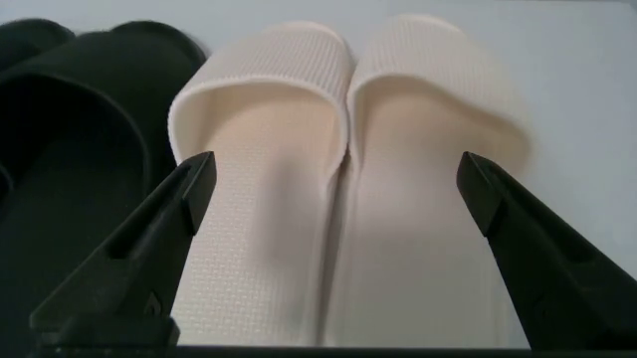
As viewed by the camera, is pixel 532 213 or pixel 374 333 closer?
pixel 532 213

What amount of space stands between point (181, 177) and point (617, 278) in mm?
115

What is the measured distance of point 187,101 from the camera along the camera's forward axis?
16.9cm

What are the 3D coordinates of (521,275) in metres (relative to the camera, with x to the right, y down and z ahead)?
(0.055, 0.027, 0.087)

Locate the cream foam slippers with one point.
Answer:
(261, 249)

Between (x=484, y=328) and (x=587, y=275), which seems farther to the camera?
(x=484, y=328)

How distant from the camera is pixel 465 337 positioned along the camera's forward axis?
154 mm

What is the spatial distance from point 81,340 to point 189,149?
139 mm

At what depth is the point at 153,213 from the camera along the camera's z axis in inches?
3.46

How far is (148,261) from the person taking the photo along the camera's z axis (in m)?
0.07

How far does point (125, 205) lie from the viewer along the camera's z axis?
17.3 cm

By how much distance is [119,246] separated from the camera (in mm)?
77

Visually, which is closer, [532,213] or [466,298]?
[532,213]

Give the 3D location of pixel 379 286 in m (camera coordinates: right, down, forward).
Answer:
(0.031, 0.055, 0.162)

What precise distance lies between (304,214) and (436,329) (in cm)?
8.6

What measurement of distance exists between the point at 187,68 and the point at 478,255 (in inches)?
8.49

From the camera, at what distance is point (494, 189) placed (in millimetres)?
98

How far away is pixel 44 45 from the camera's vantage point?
0.23 m
